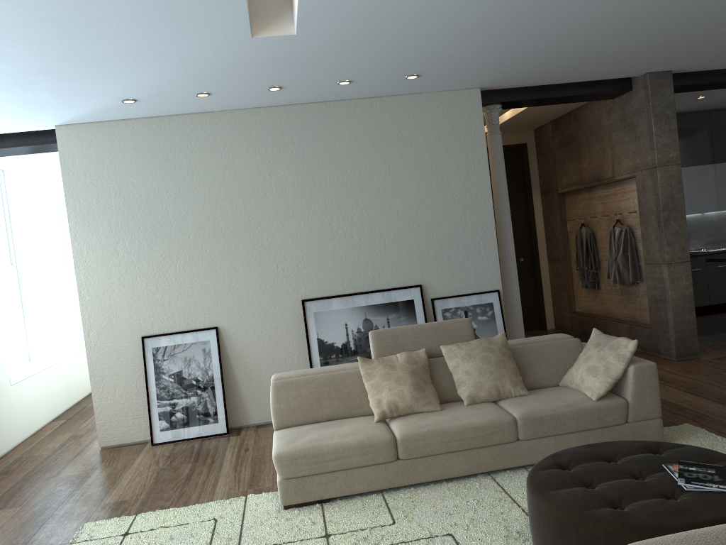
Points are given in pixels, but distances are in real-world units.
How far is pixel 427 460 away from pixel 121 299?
11.1 feet

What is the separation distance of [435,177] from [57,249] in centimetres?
514

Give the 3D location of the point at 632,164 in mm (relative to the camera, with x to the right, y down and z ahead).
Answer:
(2960, -1178, 6898)

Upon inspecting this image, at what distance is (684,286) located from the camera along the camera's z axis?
6544 millimetres

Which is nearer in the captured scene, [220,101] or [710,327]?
[220,101]

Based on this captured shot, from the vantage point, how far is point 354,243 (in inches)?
240

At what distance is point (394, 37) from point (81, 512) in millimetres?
3922

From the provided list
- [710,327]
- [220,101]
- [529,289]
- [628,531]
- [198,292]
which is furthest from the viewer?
[529,289]

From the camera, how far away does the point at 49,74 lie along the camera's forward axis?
14.2 ft

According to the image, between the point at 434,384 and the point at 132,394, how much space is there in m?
3.00

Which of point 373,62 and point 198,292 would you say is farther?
point 198,292

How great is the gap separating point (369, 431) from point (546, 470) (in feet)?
4.12

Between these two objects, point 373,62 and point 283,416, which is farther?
point 373,62

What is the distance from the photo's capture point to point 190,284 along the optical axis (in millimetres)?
5905

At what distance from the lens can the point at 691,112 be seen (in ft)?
30.8

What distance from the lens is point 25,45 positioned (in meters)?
3.73

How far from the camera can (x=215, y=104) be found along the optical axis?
5.66 meters

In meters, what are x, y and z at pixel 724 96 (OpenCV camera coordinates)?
(4.87, -2.36, 8.46)

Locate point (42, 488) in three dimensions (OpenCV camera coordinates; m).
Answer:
(-2.49, 1.68, 4.90)

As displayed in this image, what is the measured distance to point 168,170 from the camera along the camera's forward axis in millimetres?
5852

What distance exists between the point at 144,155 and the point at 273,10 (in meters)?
2.34

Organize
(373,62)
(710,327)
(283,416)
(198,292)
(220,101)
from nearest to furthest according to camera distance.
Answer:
(283,416), (373,62), (220,101), (198,292), (710,327)

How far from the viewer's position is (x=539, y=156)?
9.27 m
